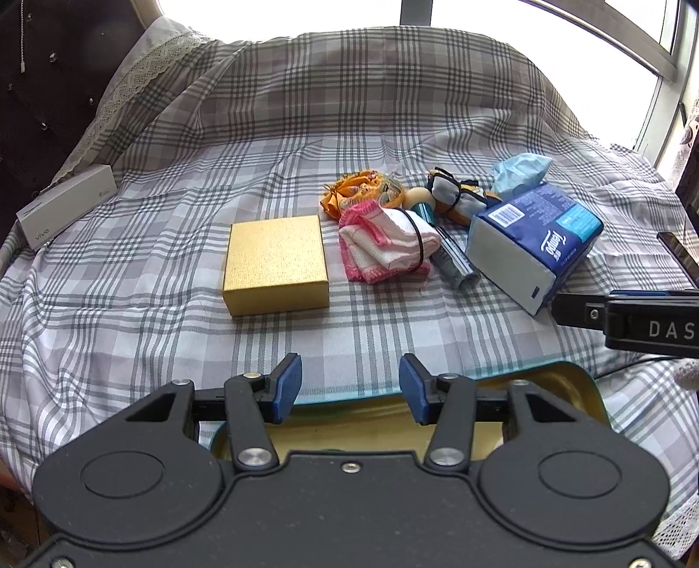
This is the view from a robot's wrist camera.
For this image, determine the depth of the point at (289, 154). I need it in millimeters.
479 mm
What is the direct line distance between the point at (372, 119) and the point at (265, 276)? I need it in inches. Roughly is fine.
16 in
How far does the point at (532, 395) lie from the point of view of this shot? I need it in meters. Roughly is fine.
0.08 m
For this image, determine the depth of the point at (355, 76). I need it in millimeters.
488 mm
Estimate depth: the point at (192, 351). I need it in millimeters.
245 mm
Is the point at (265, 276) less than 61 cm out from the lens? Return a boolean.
true
